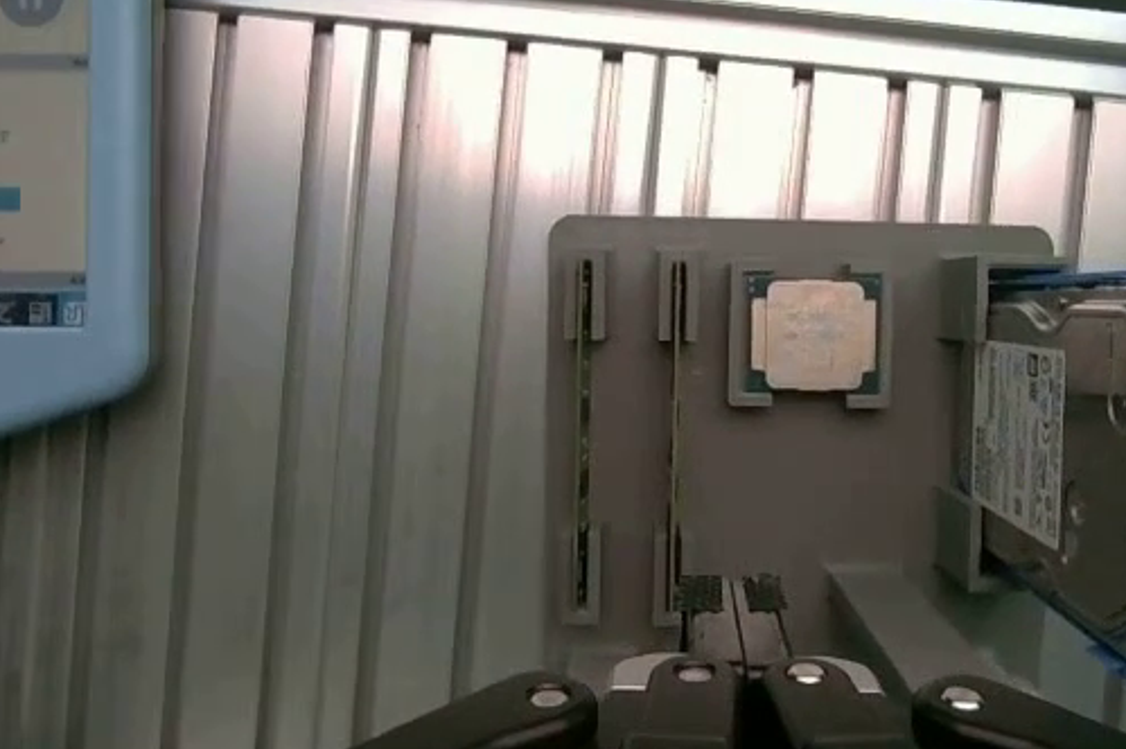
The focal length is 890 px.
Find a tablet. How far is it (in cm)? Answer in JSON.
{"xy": [14, 102], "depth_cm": 33.2}
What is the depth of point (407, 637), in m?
0.368
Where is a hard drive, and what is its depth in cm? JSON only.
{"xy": [1048, 441], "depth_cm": 27.9}
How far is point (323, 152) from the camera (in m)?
0.365
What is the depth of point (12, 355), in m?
0.328
